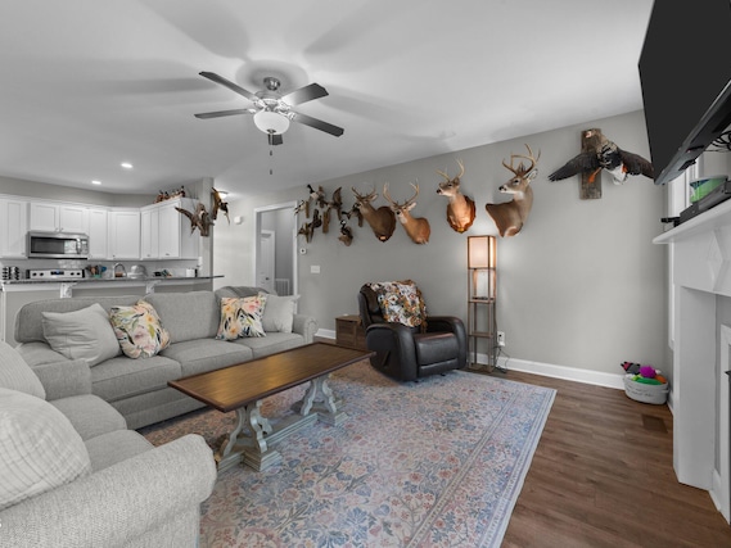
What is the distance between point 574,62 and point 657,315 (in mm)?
2167

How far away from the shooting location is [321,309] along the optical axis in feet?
17.1

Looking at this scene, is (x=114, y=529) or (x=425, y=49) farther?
(x=425, y=49)

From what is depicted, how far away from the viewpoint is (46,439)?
28.9 inches

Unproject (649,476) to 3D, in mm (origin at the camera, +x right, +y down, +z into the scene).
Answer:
(1496, 1070, 1715)

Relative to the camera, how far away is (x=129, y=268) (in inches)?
250

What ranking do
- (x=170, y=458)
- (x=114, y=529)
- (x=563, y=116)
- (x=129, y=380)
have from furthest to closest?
(x=563, y=116) → (x=129, y=380) → (x=170, y=458) → (x=114, y=529)

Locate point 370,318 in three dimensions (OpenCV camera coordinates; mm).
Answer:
(55, 466, 3400)

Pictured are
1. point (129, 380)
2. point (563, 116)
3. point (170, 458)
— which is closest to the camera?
point (170, 458)

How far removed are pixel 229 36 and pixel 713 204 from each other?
254 cm

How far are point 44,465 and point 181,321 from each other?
2371mm

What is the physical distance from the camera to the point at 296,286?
18.0 feet

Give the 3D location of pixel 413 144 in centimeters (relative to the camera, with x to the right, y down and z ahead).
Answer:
(54, -146, 372)

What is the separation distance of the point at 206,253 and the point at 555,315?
4889 mm

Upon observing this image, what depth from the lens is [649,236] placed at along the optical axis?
282 cm

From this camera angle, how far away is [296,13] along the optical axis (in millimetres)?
1854

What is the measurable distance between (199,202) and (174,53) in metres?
3.23

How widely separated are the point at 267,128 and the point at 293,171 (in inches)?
90.0

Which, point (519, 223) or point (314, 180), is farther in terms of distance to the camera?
point (314, 180)

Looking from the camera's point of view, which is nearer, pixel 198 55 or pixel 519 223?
pixel 198 55

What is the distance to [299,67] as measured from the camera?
2.35 m

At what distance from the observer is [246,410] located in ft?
6.18

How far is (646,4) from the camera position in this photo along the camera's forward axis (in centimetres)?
174
